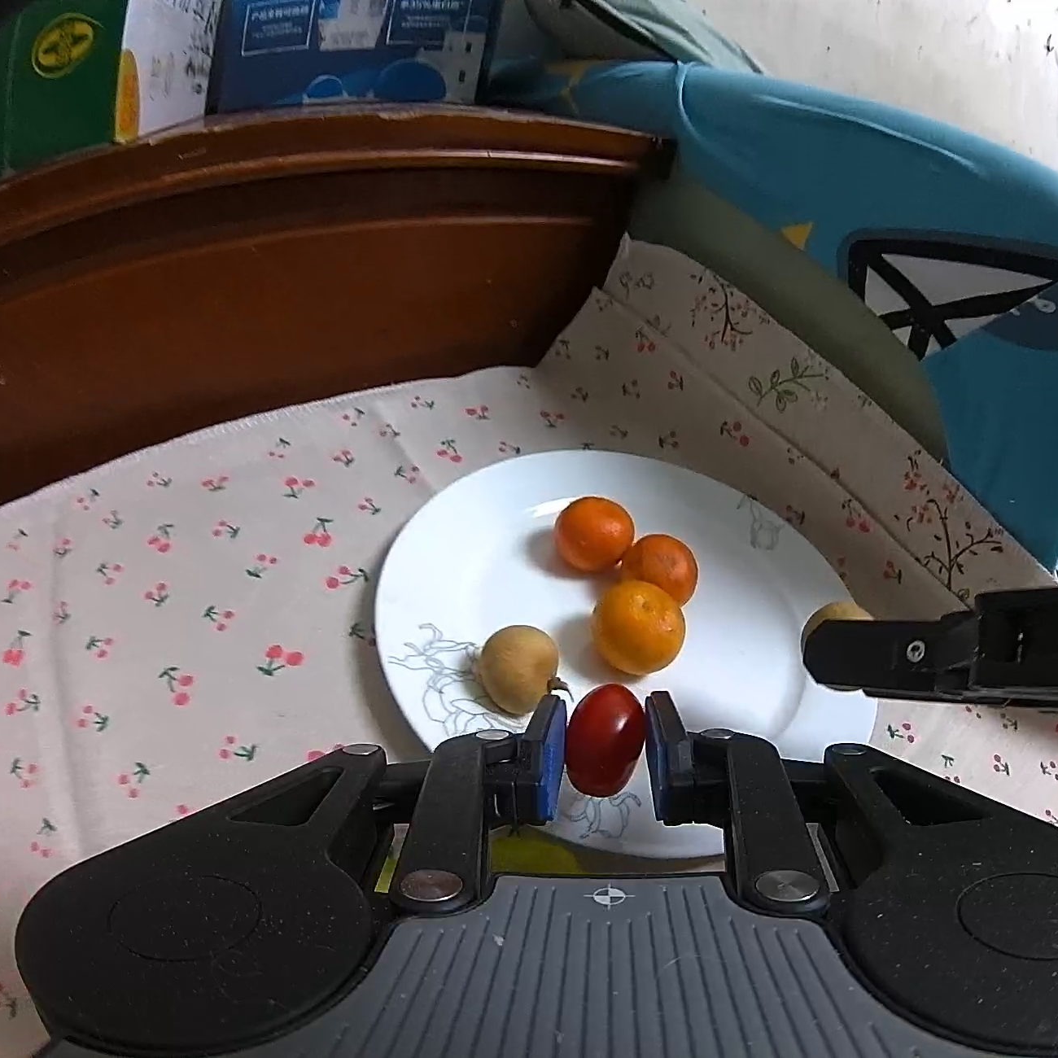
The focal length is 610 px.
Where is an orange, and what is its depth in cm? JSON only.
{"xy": [639, 626], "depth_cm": 21.3}
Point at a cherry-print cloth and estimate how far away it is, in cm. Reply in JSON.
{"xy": [168, 633], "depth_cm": 19.1}
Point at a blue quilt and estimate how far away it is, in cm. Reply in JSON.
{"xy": [1046, 398], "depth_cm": 19.5}
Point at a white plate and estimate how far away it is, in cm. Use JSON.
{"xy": [471, 567], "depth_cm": 24.6}
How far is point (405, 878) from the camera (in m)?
0.06
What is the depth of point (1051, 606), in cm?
9.1
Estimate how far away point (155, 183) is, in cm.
17.0
